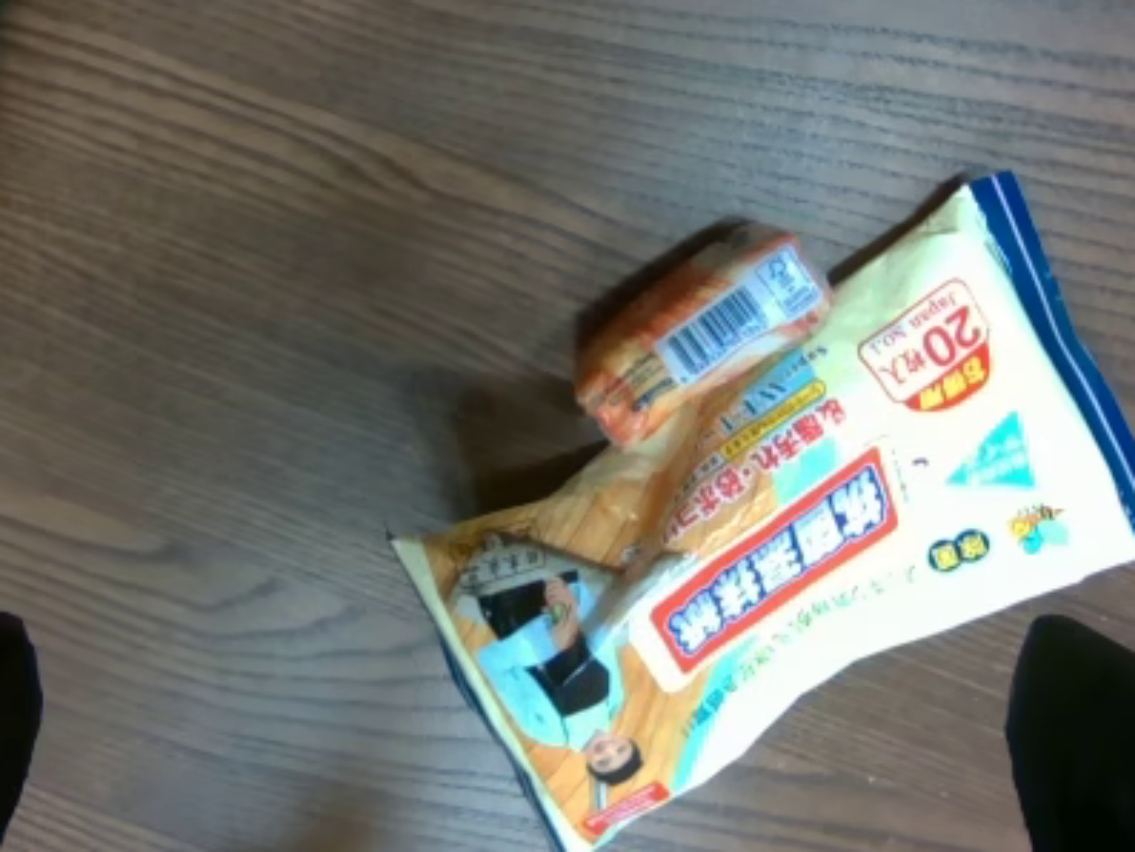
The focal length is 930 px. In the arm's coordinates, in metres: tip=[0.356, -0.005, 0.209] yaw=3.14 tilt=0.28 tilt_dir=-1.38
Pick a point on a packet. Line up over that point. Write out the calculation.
Packet: at (887, 481)
Where the gripper would land: (542, 326)
Offset right in the image ≈ 0.106 m
Offset up in the image ≈ -0.041 m
Image right, in the arm's axes = (cos(yaw), sin(yaw)) = (cos(3.14), sin(3.14)) = (-1.000, 0.002)
Image up, in the arm's axes = (-sin(yaw), cos(yaw)) = (-0.002, -1.000)
Move = offset right · image right + offset up · image up = 0.106 · (-1.000, 0.002) + (-0.041) · (-0.002, -1.000) = (-0.106, 0.041) m
New position = tip + move = (0.356, -0.005) + (-0.106, 0.041) = (0.250, 0.036) m
Length of the move = √((-0.106)² + 0.041²) = 0.114 m
Already lined up (within 0.02 m)? 0.114 ≥ 0.02, so no
